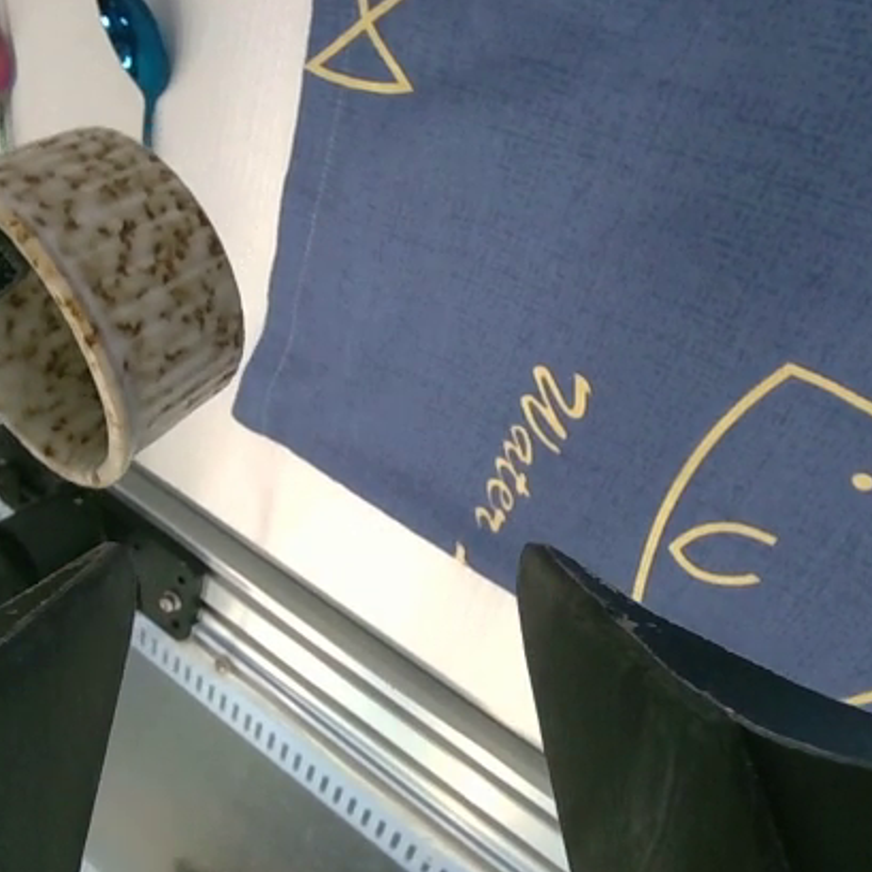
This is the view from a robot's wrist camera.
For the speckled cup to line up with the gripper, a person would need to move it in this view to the right.
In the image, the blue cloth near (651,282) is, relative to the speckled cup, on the right.
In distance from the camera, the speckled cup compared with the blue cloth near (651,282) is closer.
